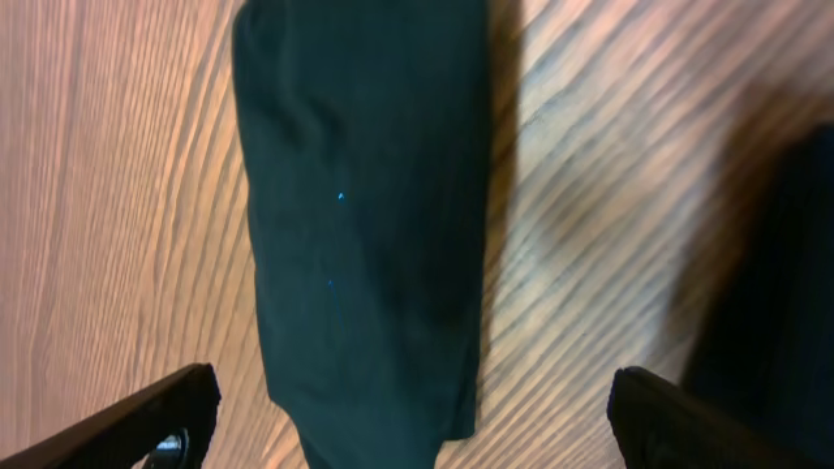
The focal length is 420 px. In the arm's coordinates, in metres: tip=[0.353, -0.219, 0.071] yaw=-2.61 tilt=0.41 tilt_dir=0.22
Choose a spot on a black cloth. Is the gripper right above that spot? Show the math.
Black cloth: pixel (362, 71)
Going straight down, the gripper lands at: (490, 267)
Error right in the image ≈ -0.051 m
Error up in the image ≈ 0.072 m
Image right, in the arm's axes = (cos(yaw), sin(yaw)) = (cos(-2.61), sin(-2.61)) = (-0.862, -0.507)
Image up, in the arm's axes = (-sin(yaw), cos(yaw)) = (0.507, -0.862)
Move = error right · image right + error up · image up = -0.051 · (-0.862, -0.507) + 0.072 · (0.507, -0.862) = (0.080, -0.036) m
Goal = tip + move = (0.353, -0.219) + (0.080, -0.036) = (0.433, -0.255) m
Length of the move = √(0.080² + (-0.036)²) = 0.088 m
Lined up (within 0.02 m)? 0.088 ≥ 0.02, so no
